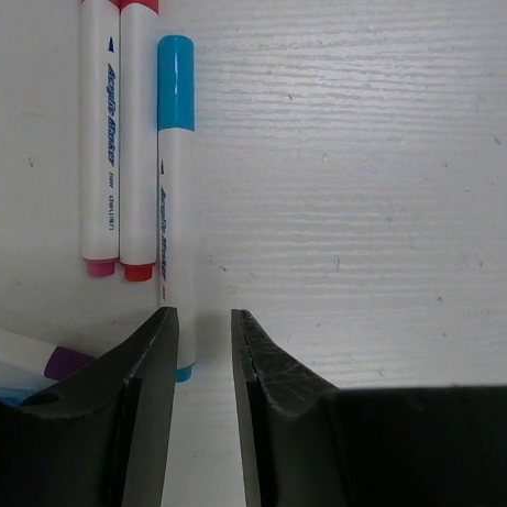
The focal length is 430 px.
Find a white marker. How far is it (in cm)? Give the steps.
Location: (108, 17)
Edges: (80, 138), (118, 138)
Span in the image = 118 - 80 = 38 px
Actual span ≈ 1.3 cm
Distance from the camera = focal length * actual span / span in the image = 430 * 1.3 / 38 = 14.7 cm
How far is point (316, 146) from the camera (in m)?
0.158
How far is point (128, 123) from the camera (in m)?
0.145
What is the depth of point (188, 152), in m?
0.151
